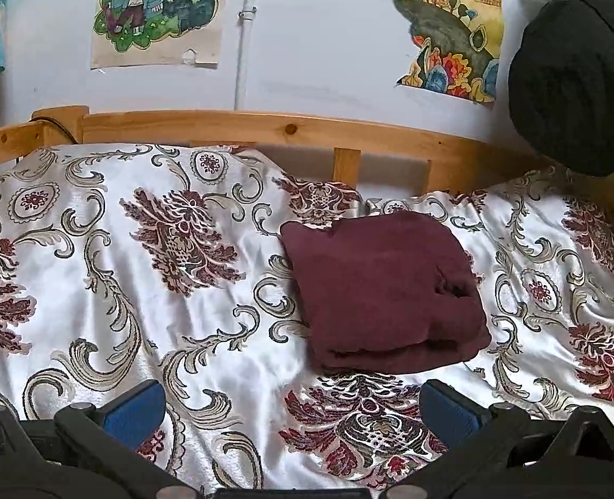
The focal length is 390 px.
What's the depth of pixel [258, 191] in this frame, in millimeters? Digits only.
641
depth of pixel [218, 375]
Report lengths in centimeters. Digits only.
33
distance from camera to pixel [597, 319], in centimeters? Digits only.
43
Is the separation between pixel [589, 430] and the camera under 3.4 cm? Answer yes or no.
no
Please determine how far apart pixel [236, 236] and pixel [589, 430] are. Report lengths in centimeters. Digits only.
51
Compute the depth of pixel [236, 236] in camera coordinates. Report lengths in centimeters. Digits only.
55
